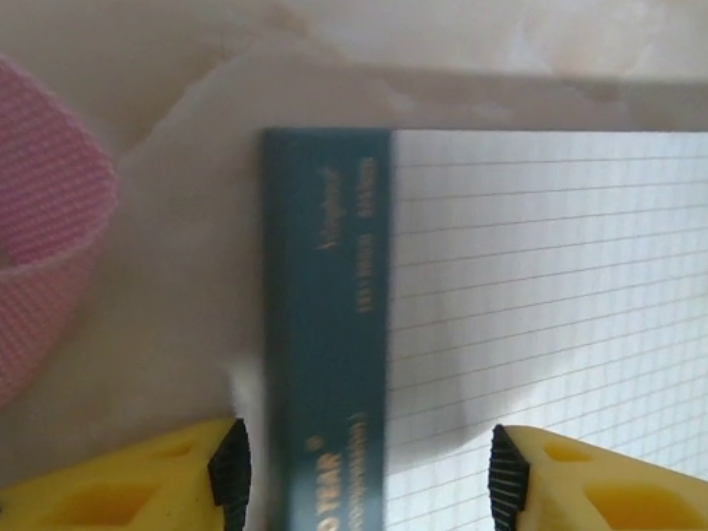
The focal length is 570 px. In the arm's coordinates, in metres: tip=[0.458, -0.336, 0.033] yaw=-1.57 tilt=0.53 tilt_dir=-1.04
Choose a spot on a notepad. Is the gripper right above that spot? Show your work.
Notepad: pixel (594, 325)
Where the gripper would land: (356, 435)
Offset right in the image ~ 0.061 m
Offset up in the image ~ 0.009 m
Image right, in the arm's axes = (cos(yaw), sin(yaw)) = (cos(-1.57), sin(-1.57)) = (0.001, -1.000)
Image up, in the arm's axes = (-sin(yaw), cos(yaw)) = (1.000, 0.001)
Move = offset right * image right + offset up * image up = 0.061 * (0.001, -1.000) + 0.009 * (1.000, 0.001) = (0.009, -0.061) m
Target = tip + move = (0.458, -0.336) + (0.009, -0.061) = (0.467, -0.397) m
Length of the move = sqrt(0.009**2 + (-0.061)**2) = 0.062 m
Lined up (within 0.02 m)? 0.062 >= 0.02, so no
